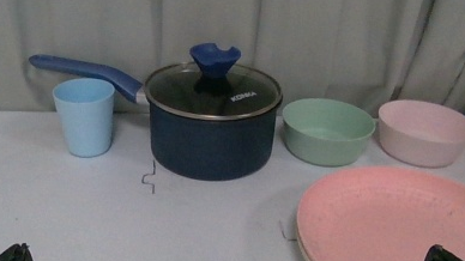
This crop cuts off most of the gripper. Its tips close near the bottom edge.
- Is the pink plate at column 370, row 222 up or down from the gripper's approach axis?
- Go down.
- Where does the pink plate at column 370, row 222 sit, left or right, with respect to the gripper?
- The pink plate at column 370, row 222? right.
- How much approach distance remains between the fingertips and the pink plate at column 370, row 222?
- Around 31.8 cm forward.
